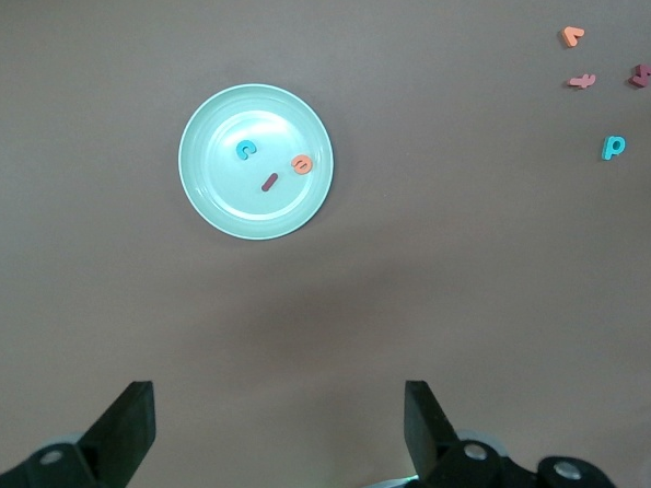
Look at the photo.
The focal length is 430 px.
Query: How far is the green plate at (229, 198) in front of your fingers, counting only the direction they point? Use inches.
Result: 16.2
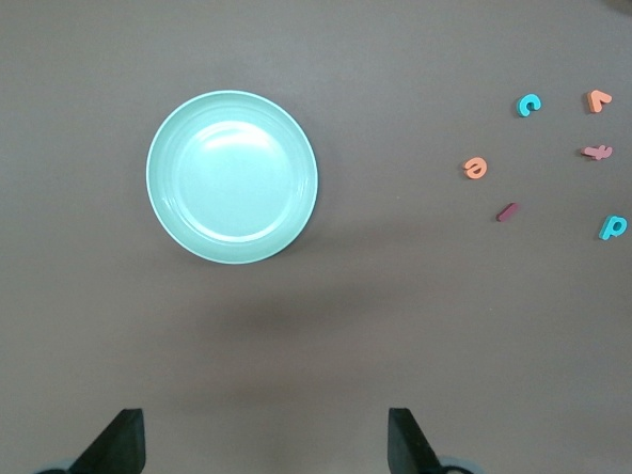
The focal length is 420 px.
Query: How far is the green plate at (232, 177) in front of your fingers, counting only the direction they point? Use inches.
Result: 13.5
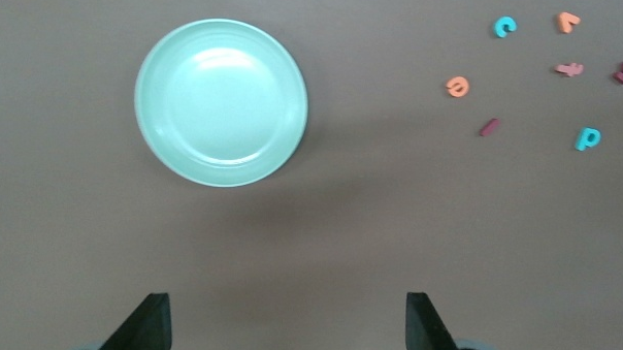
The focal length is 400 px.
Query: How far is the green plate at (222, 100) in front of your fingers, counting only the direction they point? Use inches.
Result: 13.0
